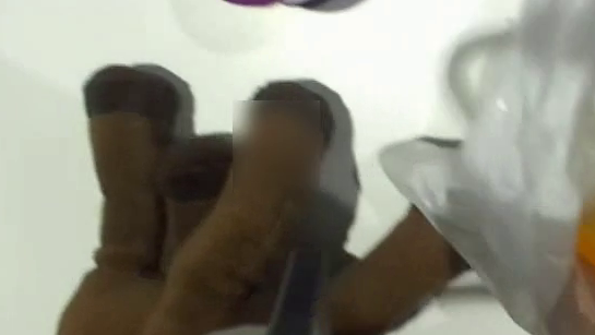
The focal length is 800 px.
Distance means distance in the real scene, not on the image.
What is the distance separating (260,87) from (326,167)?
4.0 cm

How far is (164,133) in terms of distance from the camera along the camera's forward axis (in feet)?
0.97

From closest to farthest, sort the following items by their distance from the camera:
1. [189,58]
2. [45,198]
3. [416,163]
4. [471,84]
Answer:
[416,163] → [471,84] → [189,58] → [45,198]

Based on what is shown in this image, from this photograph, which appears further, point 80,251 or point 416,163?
point 80,251

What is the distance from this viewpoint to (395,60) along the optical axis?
285 millimetres

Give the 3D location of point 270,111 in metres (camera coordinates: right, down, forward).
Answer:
(-0.009, -0.019, 0.271)

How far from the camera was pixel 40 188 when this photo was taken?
1.116 feet

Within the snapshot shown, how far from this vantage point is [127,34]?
314 millimetres

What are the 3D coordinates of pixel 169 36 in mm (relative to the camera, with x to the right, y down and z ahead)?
(-47, -49, 309)

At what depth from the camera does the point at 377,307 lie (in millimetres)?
252

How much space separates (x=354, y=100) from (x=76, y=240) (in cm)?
13.2

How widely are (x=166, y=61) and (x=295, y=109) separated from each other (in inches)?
2.62

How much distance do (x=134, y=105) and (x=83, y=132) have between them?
4.8cm

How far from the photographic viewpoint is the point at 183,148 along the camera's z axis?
0.950 ft

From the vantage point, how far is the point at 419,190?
24.5 cm

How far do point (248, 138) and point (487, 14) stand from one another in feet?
0.30

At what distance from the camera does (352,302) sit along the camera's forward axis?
9.90 inches

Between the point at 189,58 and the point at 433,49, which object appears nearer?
the point at 433,49

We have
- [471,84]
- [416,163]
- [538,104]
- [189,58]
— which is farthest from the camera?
[189,58]

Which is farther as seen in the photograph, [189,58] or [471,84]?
[189,58]

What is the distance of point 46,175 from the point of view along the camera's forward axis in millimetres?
338

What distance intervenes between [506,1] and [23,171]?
0.669ft

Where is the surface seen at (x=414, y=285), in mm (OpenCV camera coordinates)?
(38, 38, 257)
